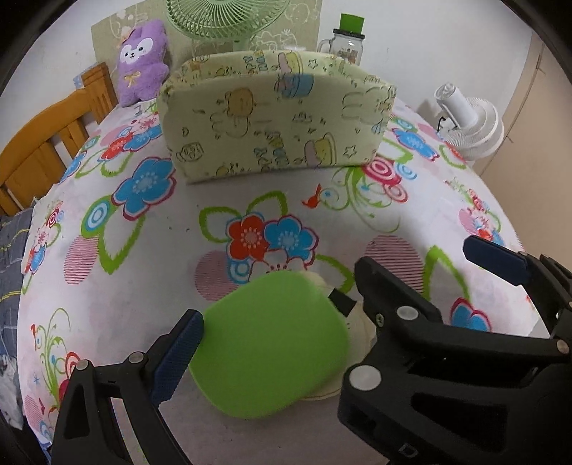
From where the camera stands, is the spot at x=385, y=297 or the spot at x=111, y=254 closer? the spot at x=385, y=297
Which is the far one, the spot at x=359, y=122 or the spot at x=472, y=248? the spot at x=359, y=122
What is the direct line distance between the spot at x=231, y=184 and the spot at x=472, y=248 in m? ~0.206 m
What is the direct line distance between the spot at x=359, y=122 and the spot at x=179, y=125 in m? ~0.150 m
How far away does the spot at x=179, y=125 sit from the point where this was shot in m? ~0.130 m
Compute the depth of the spot at x=221, y=270 in camera coordinates. I need it in m. ~0.150 m
